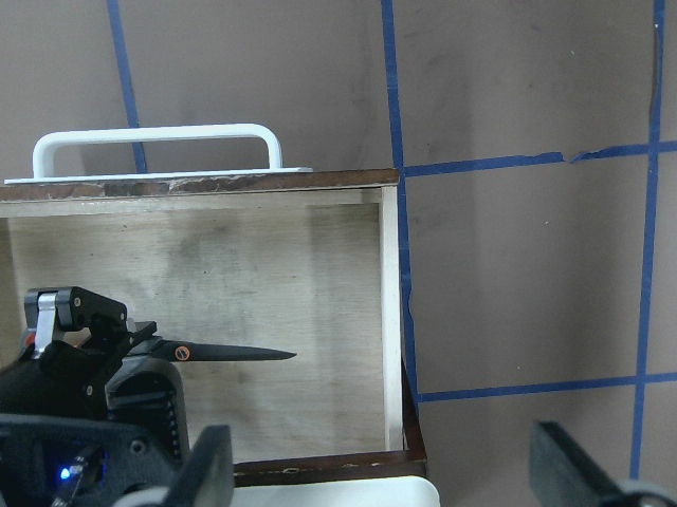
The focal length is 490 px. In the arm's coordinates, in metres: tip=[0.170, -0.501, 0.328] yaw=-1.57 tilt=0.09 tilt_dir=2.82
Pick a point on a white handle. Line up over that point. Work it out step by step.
White handle: at (53, 142)
Going straight down, the gripper lands at: (365, 279)
Error right in the image: about -0.209 m
Error up in the image: about 0.105 m
Image right, in the arm's axes = (cos(yaw), sin(yaw)) = (cos(-1.57), sin(-1.57)) = (0.001, -1.000)
Image up, in the arm's axes = (-sin(yaw), cos(yaw)) = (1.000, 0.001)
Move = error right * image right + error up * image up = -0.209 * (0.001, -1.000) + 0.105 * (1.000, 0.001) = (0.105, 0.209) m
Goal = tip + move = (0.170, -0.501) + (0.105, 0.209) = (0.275, -0.292) m
Length of the move = sqrt(0.105^2 + 0.209^2) = 0.234 m
Lined up already (within 0.02 m)? 0.234 >= 0.02, so no
